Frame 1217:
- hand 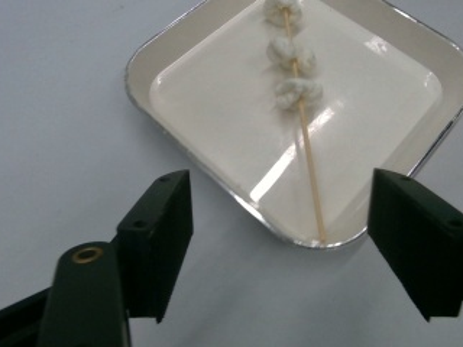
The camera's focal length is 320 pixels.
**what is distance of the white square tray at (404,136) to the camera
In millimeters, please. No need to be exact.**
About 168 millimetres.

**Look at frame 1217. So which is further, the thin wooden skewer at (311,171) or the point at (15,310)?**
The thin wooden skewer at (311,171).

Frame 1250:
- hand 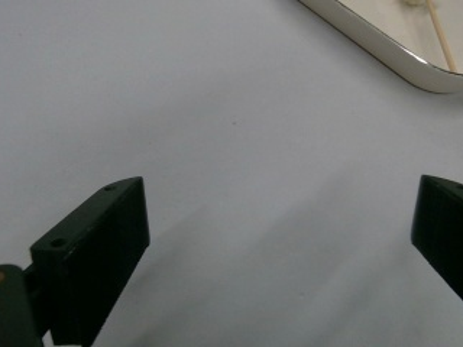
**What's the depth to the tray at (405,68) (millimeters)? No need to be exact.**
About 155 millimetres.

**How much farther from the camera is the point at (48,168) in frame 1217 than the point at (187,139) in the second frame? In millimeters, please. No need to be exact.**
28 millimetres.

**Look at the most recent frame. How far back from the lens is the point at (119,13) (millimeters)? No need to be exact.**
About 183 millimetres.

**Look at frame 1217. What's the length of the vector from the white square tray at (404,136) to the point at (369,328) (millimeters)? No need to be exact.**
About 101 millimetres.

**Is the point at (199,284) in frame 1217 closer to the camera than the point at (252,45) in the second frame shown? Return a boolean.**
True

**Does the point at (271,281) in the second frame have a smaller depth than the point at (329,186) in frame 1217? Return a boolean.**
True

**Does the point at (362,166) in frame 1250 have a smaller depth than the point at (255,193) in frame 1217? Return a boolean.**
True

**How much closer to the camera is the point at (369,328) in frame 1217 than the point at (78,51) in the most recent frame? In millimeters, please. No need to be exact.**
33 millimetres.

